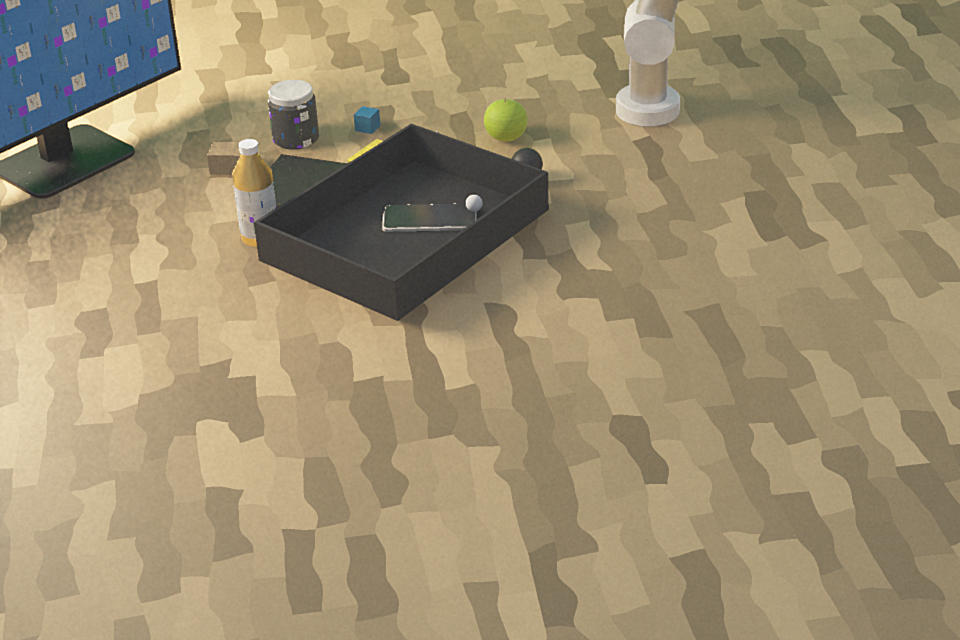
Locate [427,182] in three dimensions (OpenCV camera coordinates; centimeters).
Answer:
(-9.2, -24.1, 298.0)

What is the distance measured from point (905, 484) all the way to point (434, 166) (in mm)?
1096

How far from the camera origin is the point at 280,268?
9.094 ft

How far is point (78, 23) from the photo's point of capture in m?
2.996

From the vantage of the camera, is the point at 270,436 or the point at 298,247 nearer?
the point at 270,436

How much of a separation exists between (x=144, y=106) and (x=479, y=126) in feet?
2.148

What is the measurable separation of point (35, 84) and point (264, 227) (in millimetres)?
555

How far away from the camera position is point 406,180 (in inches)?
117.65

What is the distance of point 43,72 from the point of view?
117.26 inches

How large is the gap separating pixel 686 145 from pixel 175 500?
1.218 m

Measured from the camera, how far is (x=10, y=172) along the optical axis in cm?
304.9

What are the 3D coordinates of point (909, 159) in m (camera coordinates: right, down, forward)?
(0.756, -0.283, 2.989)

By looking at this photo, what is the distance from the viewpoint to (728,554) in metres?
2.192

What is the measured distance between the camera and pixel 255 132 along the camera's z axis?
3.158m

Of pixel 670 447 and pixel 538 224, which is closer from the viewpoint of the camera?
pixel 670 447

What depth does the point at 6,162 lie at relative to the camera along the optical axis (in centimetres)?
308.0

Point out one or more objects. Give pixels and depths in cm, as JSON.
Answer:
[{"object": "jar", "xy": [293, 114], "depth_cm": 305.1}, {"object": "phone", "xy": [427, 217], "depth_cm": 287.0}]

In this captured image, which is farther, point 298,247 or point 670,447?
point 298,247
